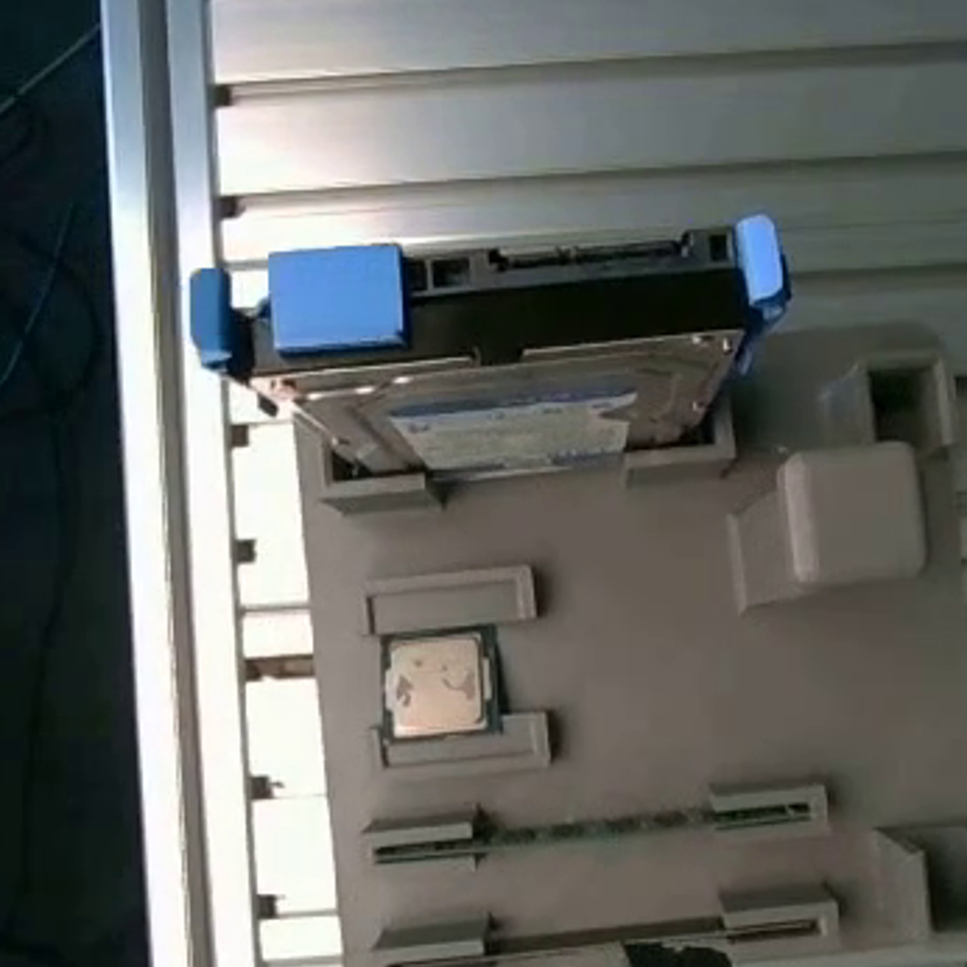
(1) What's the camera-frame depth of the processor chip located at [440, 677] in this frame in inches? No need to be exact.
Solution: about 14 inches
